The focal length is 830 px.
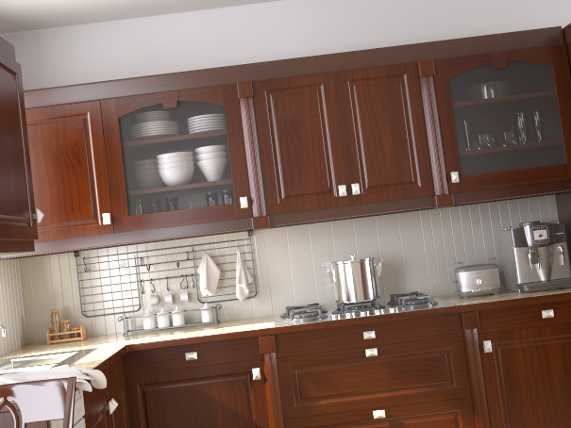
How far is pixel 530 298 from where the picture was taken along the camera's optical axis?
371 cm

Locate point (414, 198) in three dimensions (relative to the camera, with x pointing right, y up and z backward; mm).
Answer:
(600, 73, -3898)

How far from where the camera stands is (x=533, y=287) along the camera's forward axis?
12.7ft

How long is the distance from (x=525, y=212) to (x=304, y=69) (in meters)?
1.40

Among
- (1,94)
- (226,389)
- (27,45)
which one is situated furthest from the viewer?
(27,45)

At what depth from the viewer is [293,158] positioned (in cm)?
388

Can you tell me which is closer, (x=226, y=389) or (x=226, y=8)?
(x=226, y=389)

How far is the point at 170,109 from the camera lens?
388cm

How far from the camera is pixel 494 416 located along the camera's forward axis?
374cm

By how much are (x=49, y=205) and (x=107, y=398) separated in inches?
39.9

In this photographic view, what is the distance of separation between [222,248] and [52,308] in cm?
93

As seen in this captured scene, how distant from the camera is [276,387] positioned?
370cm

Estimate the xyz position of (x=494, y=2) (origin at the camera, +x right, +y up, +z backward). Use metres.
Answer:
(1.10, 1.11, -4.39)

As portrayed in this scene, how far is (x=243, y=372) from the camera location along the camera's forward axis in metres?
3.73

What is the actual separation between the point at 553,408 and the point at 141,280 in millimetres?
2054

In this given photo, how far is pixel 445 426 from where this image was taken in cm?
373

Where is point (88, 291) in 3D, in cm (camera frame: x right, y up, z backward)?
(-102, -40, -430)

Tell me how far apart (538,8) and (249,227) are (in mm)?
1949

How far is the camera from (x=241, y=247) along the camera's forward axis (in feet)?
14.2

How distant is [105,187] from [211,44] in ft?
3.35

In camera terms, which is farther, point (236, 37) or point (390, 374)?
point (236, 37)

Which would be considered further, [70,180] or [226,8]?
[226,8]

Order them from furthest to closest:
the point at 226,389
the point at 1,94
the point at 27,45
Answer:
the point at 27,45 > the point at 226,389 > the point at 1,94
